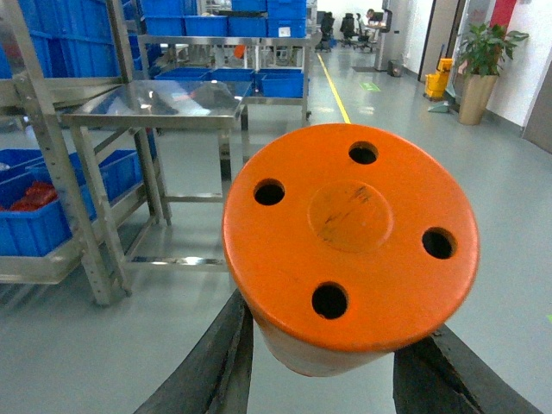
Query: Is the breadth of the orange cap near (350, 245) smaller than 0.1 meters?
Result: yes
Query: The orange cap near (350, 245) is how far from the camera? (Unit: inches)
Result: 2.5 inches
